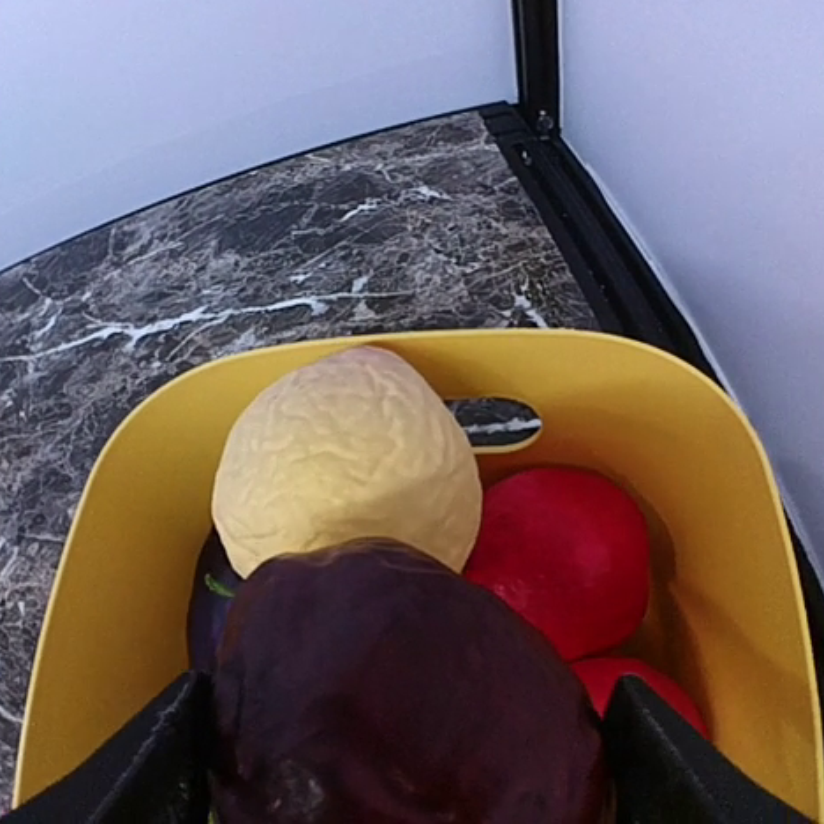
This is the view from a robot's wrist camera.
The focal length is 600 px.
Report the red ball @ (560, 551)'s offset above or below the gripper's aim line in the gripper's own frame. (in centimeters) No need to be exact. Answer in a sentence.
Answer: The TCP, moving up or down in the end effector's frame to center on the red ball @ (560, 551), needs to go 4 cm down.
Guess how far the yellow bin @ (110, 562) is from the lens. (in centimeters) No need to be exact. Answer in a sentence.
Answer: The yellow bin sits 18 cm from the camera.
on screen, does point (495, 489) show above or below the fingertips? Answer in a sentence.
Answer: Point (495, 489) appears above the fingertips in the 2D image.
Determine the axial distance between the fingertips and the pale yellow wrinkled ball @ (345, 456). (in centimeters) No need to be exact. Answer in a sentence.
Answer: The remaining forward travel before the fingers are even with the pale yellow wrinkled ball @ (345, 456) is 6 cm.
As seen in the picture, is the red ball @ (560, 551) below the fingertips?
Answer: No.
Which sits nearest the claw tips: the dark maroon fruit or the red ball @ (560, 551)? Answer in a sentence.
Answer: Looking at the dark maroon fruit and the red ball @ (560, 551), the one closer to the robot's fingers is the dark maroon fruit.
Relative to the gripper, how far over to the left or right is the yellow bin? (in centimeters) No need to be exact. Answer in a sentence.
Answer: Lining my fingers up with the yellow bin takes a sideways move of 10 cm left.
